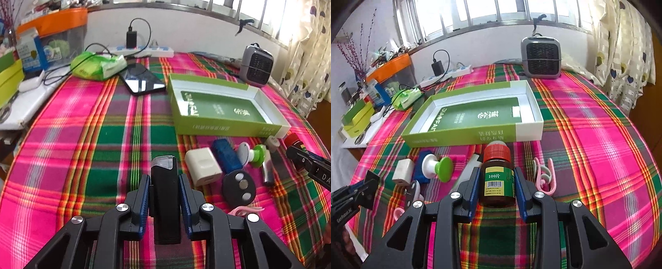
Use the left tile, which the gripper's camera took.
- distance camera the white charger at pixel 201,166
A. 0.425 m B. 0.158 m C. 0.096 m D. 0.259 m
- B
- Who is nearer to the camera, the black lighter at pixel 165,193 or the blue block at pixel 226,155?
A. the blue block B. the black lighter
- B
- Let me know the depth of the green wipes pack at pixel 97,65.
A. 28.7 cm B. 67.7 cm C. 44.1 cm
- A
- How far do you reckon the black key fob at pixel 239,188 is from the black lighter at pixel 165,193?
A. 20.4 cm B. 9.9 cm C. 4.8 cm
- B
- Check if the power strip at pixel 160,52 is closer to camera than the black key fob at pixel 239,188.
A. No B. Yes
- A
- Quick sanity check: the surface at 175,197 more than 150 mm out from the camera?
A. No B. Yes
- A
